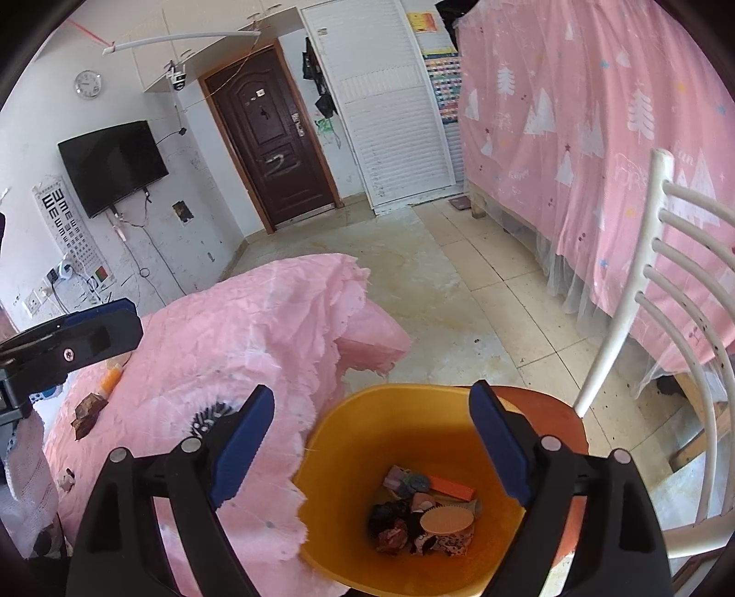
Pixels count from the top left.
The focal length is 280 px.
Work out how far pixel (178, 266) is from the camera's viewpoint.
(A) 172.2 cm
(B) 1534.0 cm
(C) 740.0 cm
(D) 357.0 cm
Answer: A
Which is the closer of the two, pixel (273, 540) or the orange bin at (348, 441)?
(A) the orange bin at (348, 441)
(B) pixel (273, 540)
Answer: B
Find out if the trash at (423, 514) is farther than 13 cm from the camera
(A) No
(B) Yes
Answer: B
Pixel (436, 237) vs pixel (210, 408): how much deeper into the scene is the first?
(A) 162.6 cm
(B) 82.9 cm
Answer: A
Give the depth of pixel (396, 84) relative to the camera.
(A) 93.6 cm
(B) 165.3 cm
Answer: B
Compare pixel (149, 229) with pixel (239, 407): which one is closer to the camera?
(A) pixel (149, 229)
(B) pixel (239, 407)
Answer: B
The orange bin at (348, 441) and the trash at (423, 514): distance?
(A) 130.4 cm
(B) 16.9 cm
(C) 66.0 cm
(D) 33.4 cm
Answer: B
